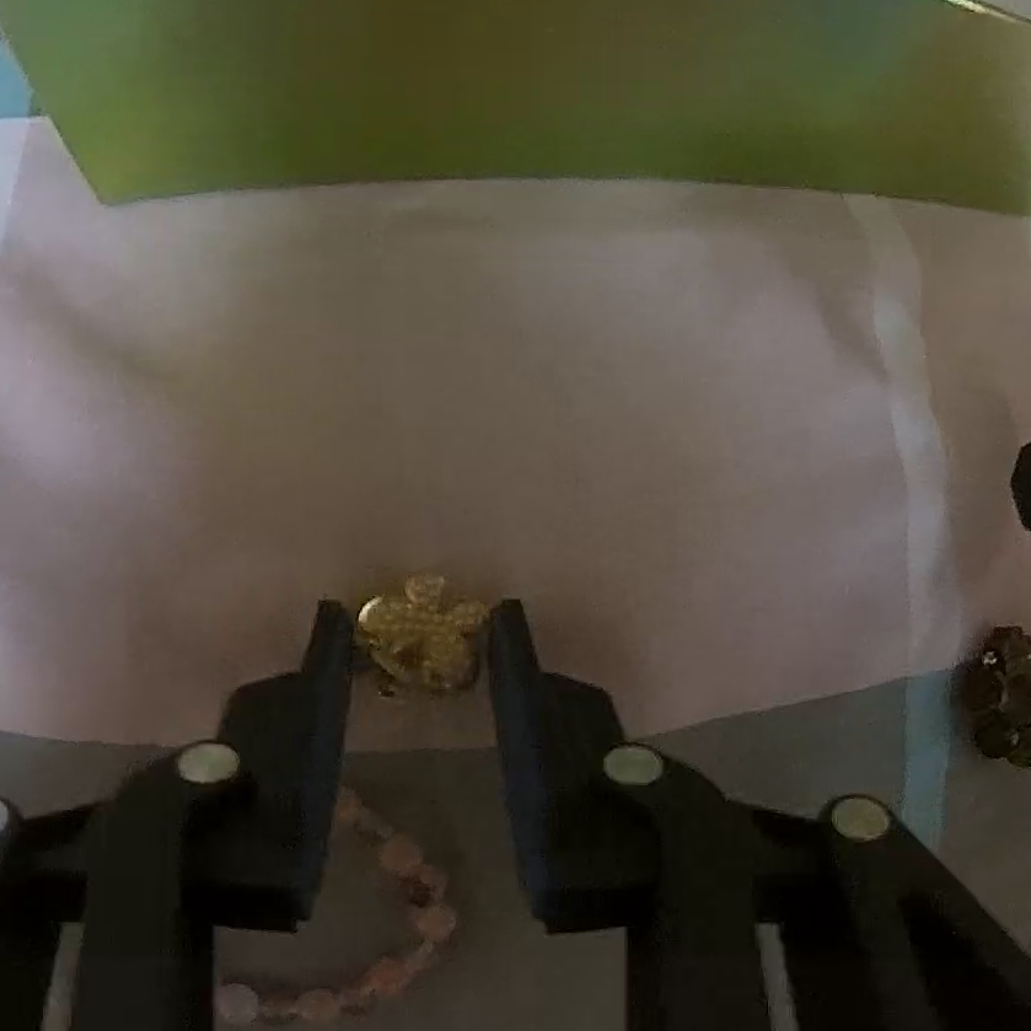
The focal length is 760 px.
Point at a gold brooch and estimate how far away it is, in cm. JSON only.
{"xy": [424, 653], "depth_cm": 12.1}
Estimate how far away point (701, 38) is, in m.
0.104
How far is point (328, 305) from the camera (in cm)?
14.0
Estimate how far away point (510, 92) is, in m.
0.119
